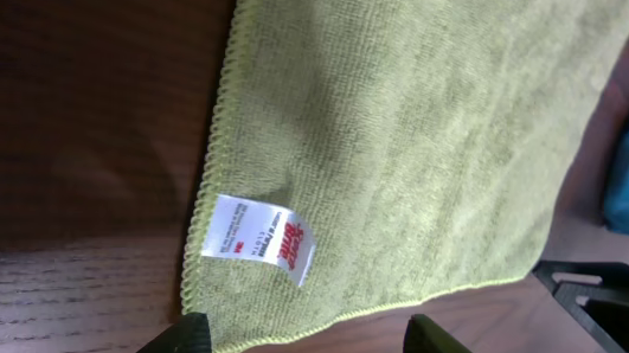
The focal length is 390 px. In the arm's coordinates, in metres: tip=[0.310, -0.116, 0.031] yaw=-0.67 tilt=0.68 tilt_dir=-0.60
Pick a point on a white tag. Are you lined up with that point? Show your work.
White tag: pixel (260, 232)
Where the gripper would land if lowered vertically: (220, 257)
Gap right in the image ~ 0.015 m
Gap up in the image ~ 0.004 m
Image right, in the arm's axes = (cos(yaw), sin(yaw)) = (cos(-0.67), sin(-0.67)) = (0.784, -0.621)
Image up, in the arm's axes = (-sin(yaw), cos(yaw)) = (0.621, 0.784)
Move = gap right * image right + gap up * image up = 0.015 * (0.784, -0.621) + 0.004 * (0.621, 0.784) = (0.014, -0.006) m
New position = tip + move = (0.310, -0.116) + (0.014, -0.006) = (0.324, -0.122) m
Distance to move = sqrt(0.014**2 + (-0.006)**2) = 0.015 m
Lined up (within 0.02 m)? 0.015 < 0.02, so yes
